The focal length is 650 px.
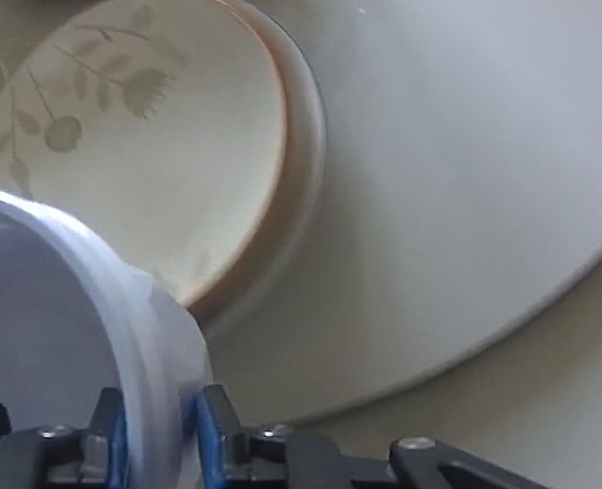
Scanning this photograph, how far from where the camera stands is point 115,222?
32.5 cm

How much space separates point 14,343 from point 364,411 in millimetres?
177

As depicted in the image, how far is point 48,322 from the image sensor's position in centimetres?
16.6

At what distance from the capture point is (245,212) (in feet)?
0.86

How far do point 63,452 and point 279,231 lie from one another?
0.596ft

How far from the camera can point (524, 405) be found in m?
0.28

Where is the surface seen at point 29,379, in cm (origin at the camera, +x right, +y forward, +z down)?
(-7.5, 16.9, 3.8)

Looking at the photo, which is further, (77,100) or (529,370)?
(77,100)

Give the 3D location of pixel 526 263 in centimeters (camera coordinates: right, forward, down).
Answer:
(10.0, 27.6, 0.8)

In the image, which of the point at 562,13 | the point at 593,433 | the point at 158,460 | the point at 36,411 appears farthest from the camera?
the point at 562,13

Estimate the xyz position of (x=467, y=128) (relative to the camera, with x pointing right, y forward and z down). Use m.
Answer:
(0.080, 0.300, -0.054)

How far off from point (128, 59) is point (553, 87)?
0.22 meters

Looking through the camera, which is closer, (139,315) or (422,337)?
(139,315)

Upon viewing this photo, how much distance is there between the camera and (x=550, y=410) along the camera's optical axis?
0.897 ft

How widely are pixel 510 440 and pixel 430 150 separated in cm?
13.7

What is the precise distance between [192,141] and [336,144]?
0.235 feet

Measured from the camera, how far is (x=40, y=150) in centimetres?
34.3

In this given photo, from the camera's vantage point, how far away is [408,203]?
0.982 ft

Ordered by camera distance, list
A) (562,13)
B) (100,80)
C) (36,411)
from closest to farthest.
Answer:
(36,411) < (562,13) < (100,80)

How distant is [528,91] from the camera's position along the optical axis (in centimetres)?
29.6

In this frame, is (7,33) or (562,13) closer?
(562,13)

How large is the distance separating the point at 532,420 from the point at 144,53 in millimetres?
268

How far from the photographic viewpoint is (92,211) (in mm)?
330
